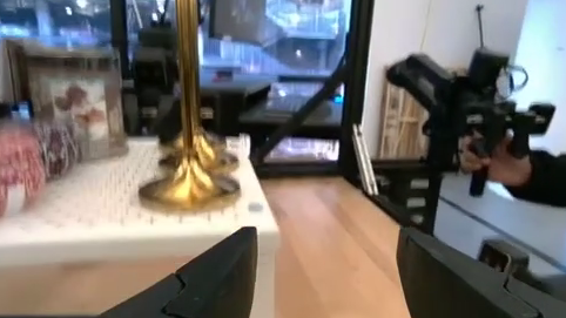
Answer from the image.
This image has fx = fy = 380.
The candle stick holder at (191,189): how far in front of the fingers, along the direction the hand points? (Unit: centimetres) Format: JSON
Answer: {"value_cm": 13.3}
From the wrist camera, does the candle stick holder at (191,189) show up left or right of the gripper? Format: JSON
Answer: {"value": "left"}
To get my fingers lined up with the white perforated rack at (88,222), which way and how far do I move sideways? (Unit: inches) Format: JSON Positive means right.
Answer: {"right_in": -4.9}
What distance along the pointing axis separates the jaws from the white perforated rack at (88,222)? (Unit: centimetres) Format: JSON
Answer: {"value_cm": 9.6}
